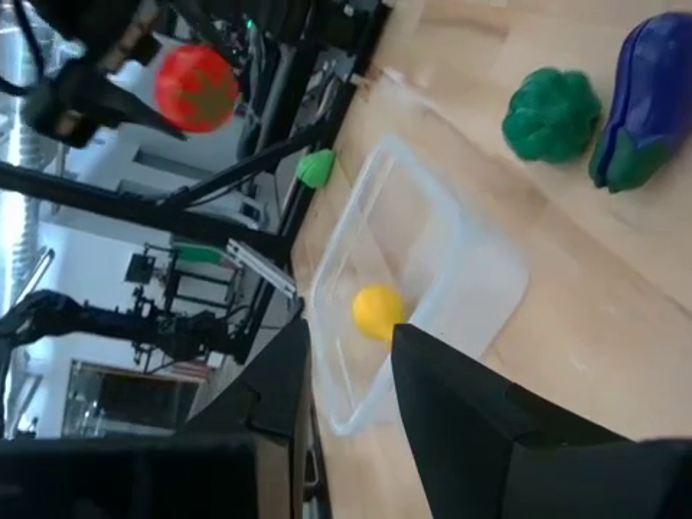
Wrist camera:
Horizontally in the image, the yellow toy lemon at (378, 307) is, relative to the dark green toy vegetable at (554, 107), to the left.
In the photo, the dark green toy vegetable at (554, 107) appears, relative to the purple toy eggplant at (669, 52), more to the left.
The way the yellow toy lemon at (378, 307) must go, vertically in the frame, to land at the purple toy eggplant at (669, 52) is up.
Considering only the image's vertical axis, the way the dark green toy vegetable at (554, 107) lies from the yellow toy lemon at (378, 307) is up.
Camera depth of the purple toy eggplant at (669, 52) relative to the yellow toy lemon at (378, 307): closer.
